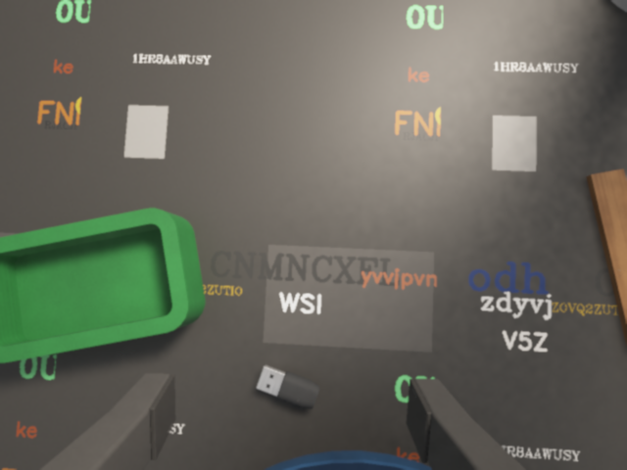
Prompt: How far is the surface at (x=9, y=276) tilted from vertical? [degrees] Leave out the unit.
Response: 0

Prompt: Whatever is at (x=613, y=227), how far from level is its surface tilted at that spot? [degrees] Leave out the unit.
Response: 0

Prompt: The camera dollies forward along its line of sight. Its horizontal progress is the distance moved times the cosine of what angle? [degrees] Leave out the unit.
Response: 84

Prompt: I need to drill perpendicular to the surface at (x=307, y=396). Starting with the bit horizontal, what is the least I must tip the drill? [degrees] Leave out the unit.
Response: 83

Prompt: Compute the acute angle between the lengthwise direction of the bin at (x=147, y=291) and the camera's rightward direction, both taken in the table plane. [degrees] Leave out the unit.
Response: 11

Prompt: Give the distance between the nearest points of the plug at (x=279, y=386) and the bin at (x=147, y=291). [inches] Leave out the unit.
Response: 1.8

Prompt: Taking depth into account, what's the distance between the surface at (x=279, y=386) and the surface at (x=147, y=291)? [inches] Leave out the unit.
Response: 3.4

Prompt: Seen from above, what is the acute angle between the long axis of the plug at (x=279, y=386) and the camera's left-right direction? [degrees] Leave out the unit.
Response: 20

